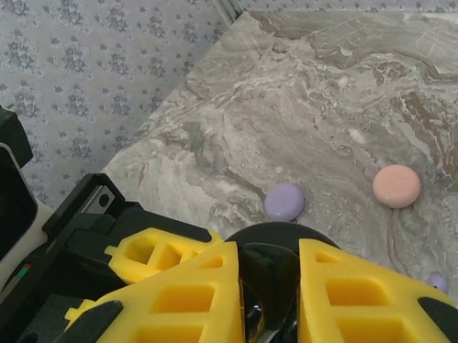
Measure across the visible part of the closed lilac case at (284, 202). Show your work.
True span ≈ 5.1 cm
Endpoints: (263, 202), (305, 202)
Span in pixels = 305 - 263 = 42 px
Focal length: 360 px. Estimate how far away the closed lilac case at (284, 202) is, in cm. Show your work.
Distance from the camera = focal length * true span / span in pixels = 360 * 5.1 / 42 = 43.7 cm
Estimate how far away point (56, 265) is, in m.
0.129
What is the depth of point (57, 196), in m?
0.695
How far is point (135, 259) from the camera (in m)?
0.131
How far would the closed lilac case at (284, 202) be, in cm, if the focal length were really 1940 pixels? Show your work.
Distance from the camera = focal length * true span / span in pixels = 1940 * 5.1 / 42 = 235.6 cm
